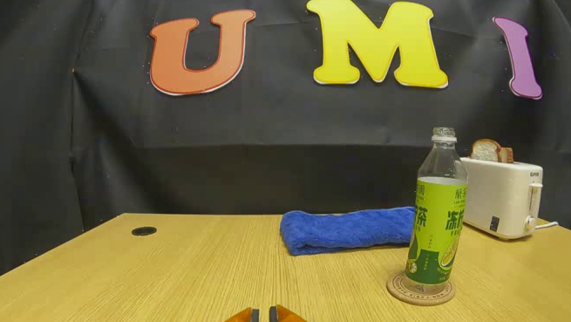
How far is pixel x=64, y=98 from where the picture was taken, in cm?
about 65.1 centimetres
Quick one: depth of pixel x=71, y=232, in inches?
about 25.4 inches
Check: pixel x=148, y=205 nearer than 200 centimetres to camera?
yes
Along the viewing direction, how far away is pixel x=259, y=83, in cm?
about 66.3 centimetres
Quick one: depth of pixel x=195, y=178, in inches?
about 26.4 inches
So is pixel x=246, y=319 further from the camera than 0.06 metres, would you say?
yes
